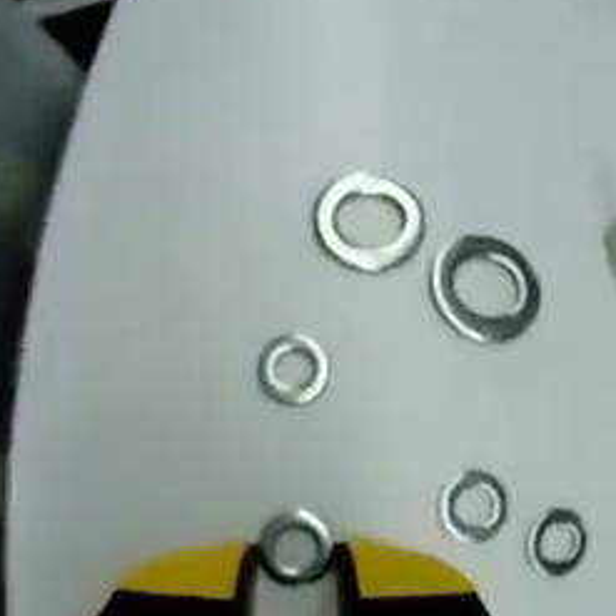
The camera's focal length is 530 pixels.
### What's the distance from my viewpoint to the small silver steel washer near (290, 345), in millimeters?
147 millimeters

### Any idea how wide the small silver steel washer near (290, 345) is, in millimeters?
18 millimeters

